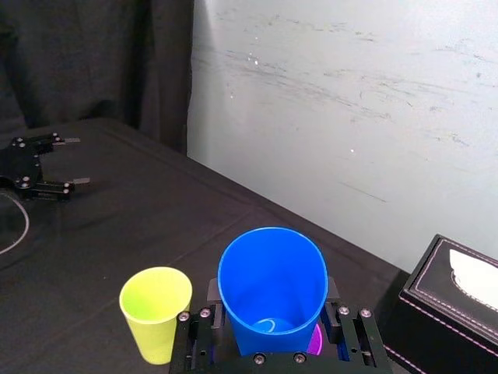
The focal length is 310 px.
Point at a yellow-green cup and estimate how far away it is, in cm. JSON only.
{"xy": [156, 312], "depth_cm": 32.4}
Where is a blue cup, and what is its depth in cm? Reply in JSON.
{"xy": [271, 288], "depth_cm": 19.7}
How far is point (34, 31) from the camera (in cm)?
67.9
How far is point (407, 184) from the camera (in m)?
0.66
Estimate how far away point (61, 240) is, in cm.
43.9
